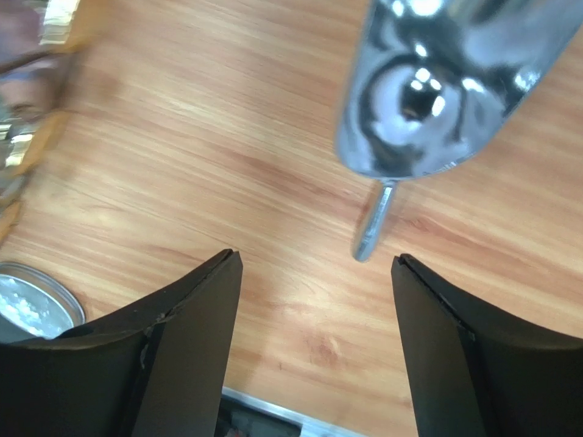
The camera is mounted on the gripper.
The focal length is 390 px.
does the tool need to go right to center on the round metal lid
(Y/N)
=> N.
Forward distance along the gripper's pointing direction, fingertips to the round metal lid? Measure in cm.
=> 7.0
